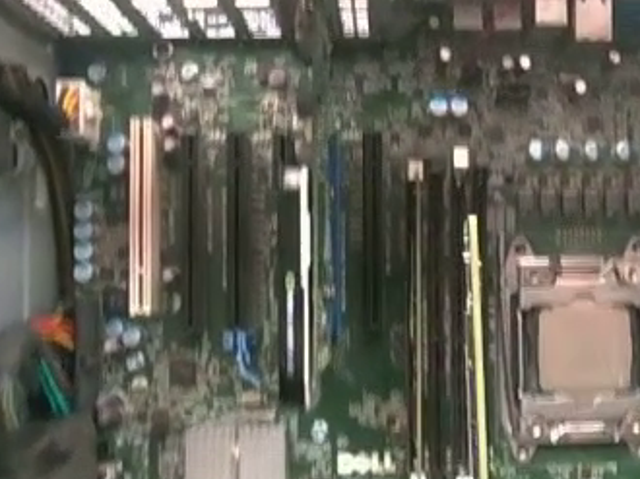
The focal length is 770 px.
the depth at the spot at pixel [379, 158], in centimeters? 35.1 cm
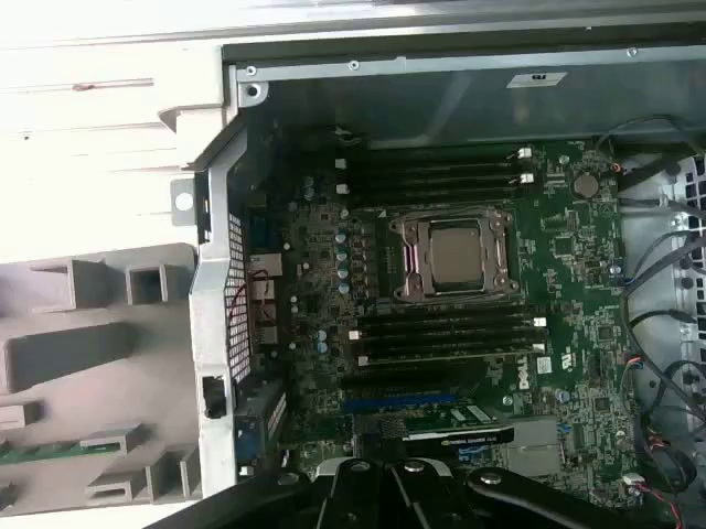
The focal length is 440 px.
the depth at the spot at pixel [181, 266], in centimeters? 36.4 cm
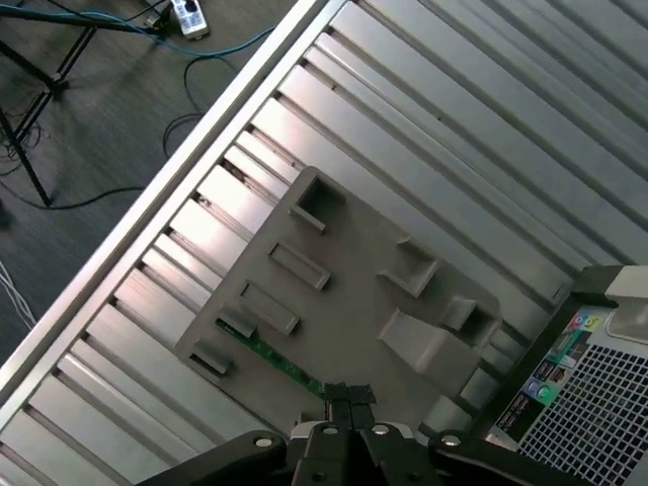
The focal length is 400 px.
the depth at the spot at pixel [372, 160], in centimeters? 36.9 cm
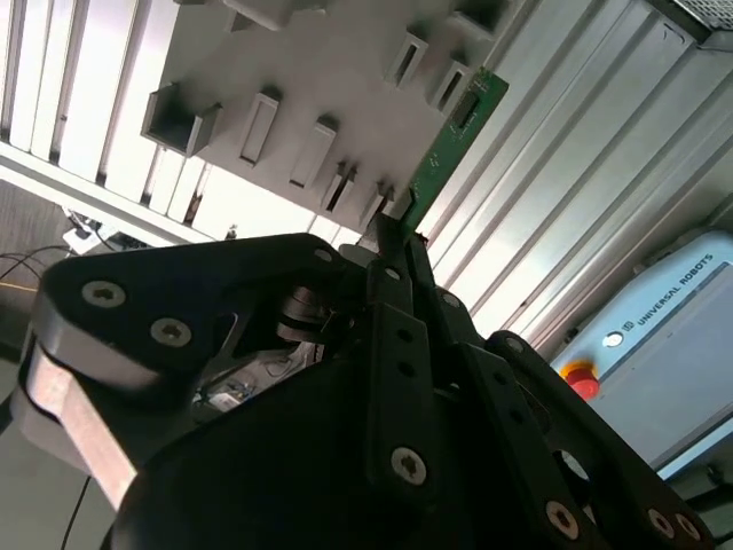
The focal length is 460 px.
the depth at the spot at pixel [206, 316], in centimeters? 8.1 cm
